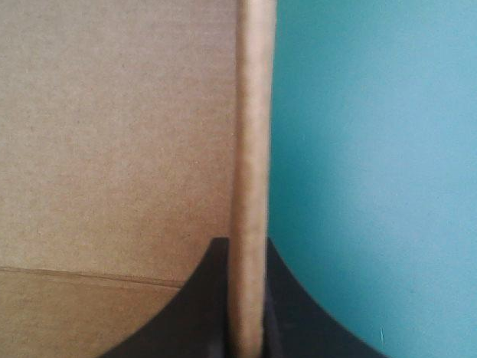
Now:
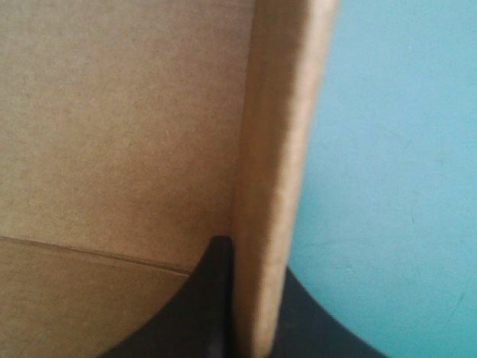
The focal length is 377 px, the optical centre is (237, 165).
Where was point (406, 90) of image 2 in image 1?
[380, 223]
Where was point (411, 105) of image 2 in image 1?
[383, 236]
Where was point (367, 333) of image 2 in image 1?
out of view
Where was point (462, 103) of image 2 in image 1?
[426, 243]
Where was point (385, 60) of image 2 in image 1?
[367, 198]
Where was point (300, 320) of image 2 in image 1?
on the gripper
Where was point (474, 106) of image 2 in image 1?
[436, 248]
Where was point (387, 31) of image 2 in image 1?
[371, 178]
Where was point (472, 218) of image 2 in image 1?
[426, 344]
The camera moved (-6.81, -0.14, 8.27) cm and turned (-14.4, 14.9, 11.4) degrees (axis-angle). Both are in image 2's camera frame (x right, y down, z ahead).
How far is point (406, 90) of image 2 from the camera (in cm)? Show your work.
Same point in image 1: (380, 223)
Lens distortion: small
With the camera's turn undone = (380, 223) rotated by (14.4, -14.9, -11.4) degrees = (275, 109)
Shift in x = 275 − 406 = -131 px
Pixels from centre = 275 − 237 = 38 px
Depth = (focal length × move right − pixels from centre × move ahead) ÷ shift = (377 × (-6.81) − 38 × 8.27) ÷ (-131) = (-2567.37 − 314.26) ÷ (-131) = -2881.63 ÷ (-131) = 22.0 cm
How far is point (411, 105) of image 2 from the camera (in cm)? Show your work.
Same point in image 1: (383, 236)
Lens distortion: small
With the camera's turn undone = (383, 236) rotated by (14.4, -14.9, -11.4) degrees = (279, 120)
Shift in x = 279 − 411 = -132 px
Pixels from centre = 279 − 237 = 42 px
Depth = (focal length × move right − pixels from centre × move ahead) ÷ shift = (377 × (-6.81) − 42 × 8.27) ÷ (-132) = (-2567.37 − 347.34) ÷ (-132) = -2914.71 ÷ (-132) = 22.1 cm
